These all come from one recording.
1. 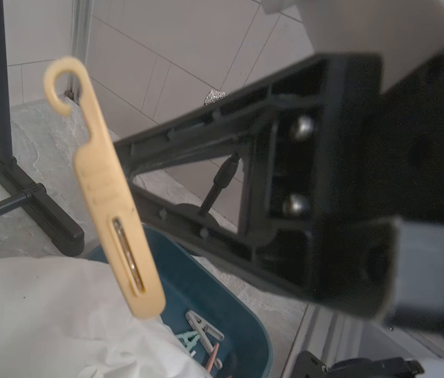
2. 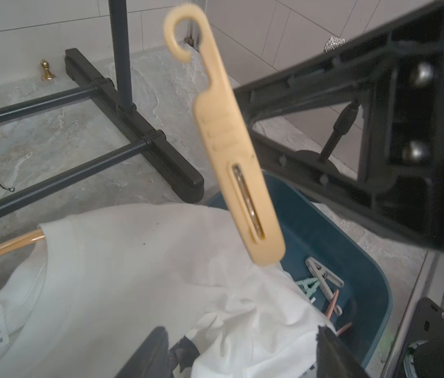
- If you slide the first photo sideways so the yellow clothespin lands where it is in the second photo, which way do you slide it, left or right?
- right
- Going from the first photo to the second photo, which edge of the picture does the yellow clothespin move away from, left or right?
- left
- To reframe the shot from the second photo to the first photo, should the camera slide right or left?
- right
